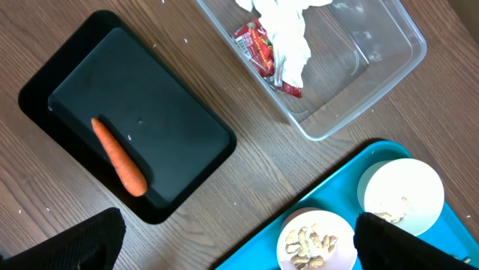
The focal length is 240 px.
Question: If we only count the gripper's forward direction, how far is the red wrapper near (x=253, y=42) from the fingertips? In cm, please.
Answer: Still 30.2 centimeters.

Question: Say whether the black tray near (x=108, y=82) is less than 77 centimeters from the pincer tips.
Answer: yes

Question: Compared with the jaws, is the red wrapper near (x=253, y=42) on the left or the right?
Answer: The answer is right.

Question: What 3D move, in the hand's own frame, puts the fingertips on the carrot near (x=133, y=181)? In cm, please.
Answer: In the end effector's own frame, reaching the carrot near (x=133, y=181) takes a move of 16.0 centimeters left, 14.9 centimeters down and 22.6 centimeters forward.

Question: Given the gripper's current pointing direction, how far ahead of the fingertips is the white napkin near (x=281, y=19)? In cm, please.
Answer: Close to 31.4 centimeters.

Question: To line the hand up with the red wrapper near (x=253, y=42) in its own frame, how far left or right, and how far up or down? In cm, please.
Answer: The gripper should go 1.9 centimeters right and 3.9 centimeters up.

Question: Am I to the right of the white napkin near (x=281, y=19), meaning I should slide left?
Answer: no

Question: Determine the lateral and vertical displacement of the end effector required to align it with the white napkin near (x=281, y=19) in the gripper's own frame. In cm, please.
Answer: You'd move 5.9 centimeters right and 6.8 centimeters up.

